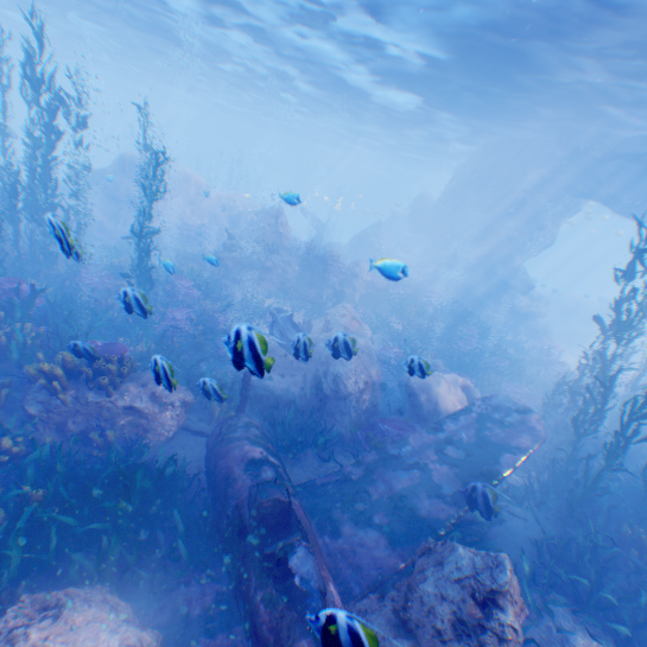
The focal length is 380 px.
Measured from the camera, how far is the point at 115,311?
14381mm

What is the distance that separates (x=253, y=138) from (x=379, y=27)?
6943cm

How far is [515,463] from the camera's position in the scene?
7638 mm

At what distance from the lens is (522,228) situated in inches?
1068

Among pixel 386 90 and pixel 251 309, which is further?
pixel 386 90

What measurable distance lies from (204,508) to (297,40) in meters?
21.9

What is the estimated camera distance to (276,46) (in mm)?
21504

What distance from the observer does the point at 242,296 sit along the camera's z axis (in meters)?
18.1

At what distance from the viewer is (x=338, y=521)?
6911 mm

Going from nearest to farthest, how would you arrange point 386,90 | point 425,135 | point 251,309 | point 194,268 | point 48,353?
point 48,353 → point 251,309 → point 194,268 → point 386,90 → point 425,135

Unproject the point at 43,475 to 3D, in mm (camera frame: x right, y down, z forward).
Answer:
(-4743, 2588, 6392)

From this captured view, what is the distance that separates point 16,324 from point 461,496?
34.0ft

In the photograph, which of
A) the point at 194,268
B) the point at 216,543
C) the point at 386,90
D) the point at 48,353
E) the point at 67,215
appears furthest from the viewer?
the point at 386,90

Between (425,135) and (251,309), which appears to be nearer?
(251,309)

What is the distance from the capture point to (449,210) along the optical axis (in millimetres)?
31714

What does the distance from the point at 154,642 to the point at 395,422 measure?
23.7 ft

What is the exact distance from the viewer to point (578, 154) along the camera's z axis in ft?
71.2

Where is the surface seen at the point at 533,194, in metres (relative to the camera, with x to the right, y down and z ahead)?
(13.56, -8.29, 24.67)

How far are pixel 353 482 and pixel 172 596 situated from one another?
373cm

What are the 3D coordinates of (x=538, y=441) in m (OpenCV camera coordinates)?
(4.62, 2.55, 8.06)

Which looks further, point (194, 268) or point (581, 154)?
point (581, 154)

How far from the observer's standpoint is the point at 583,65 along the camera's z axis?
46.7 ft

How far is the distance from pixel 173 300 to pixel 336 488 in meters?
10.7
